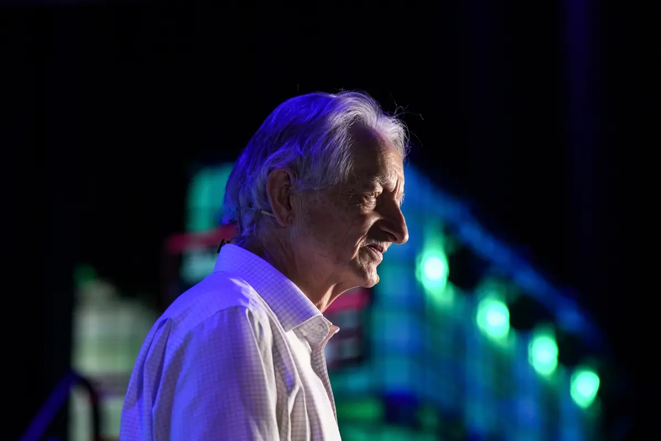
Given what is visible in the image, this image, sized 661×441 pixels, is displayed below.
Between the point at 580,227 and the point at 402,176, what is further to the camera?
the point at 580,227

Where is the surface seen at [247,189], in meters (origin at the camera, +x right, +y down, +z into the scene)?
(-0.13, -0.05, 2.00)

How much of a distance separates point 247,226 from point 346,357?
5.79m

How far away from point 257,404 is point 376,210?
2.16ft

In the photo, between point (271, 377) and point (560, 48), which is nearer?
point (271, 377)

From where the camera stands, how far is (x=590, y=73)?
25.4 feet

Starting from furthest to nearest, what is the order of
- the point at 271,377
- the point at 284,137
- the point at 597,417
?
1. the point at 597,417
2. the point at 284,137
3. the point at 271,377

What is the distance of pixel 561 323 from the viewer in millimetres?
7801

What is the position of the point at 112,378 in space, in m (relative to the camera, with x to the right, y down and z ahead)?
(-1.34, 0.97, 8.16)

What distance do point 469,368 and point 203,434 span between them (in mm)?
6624

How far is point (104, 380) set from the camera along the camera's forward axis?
8.20 m

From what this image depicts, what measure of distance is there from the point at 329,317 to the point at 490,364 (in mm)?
1001

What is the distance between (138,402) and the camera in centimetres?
155

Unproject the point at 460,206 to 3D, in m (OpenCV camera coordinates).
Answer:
(0.78, -0.09, 7.93)

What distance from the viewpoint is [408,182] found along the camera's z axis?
8.00 m

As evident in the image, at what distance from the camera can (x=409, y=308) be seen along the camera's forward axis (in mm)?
7859

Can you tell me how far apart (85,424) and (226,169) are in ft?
6.19

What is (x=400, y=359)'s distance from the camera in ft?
25.6

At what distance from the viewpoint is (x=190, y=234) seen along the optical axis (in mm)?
8133

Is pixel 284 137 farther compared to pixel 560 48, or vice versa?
pixel 560 48

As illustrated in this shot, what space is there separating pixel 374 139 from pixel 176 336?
61 centimetres

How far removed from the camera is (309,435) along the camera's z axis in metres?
1.54

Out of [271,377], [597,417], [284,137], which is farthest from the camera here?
[597,417]
